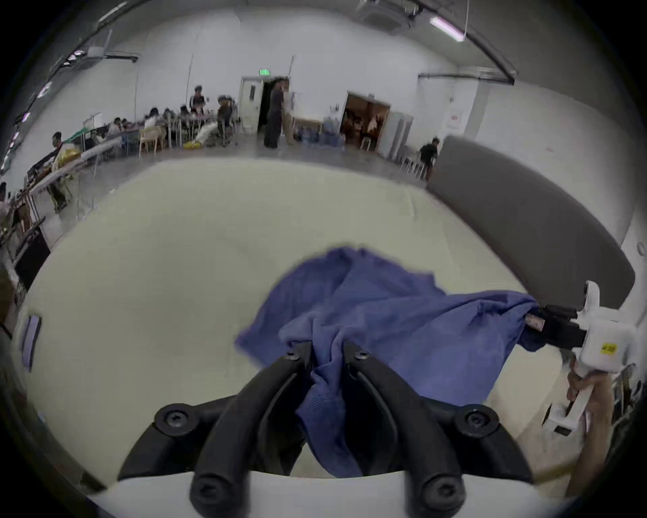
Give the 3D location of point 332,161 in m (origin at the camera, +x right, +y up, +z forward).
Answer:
(0.191, 2.122, 3.806)

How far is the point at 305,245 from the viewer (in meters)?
0.478

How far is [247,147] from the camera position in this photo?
3653mm

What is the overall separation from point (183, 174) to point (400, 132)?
6.521 meters

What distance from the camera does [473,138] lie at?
4824 mm

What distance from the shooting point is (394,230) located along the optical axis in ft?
2.119

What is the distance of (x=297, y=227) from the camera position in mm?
533

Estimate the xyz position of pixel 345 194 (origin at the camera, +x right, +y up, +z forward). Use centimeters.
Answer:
(9.8, 29.0, 82.1)

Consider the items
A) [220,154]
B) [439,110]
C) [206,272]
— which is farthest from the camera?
[439,110]

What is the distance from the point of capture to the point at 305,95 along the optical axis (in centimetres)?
471.1

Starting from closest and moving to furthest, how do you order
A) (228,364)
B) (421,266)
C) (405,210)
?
(228,364)
(421,266)
(405,210)

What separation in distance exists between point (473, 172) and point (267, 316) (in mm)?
1288

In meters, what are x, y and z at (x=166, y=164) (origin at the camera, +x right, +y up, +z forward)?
(-1.029, 0.624, 0.873)

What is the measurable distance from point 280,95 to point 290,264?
413.3cm

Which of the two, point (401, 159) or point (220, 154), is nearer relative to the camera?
point (220, 154)

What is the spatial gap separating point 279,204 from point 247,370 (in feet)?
1.729

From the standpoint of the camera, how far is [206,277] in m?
0.339

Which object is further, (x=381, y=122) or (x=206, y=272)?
(x=381, y=122)

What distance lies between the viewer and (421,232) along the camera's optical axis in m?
0.684

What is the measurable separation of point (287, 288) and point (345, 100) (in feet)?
23.380

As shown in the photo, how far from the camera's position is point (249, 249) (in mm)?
427

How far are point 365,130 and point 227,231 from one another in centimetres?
768.3

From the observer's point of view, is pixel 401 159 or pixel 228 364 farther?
pixel 401 159
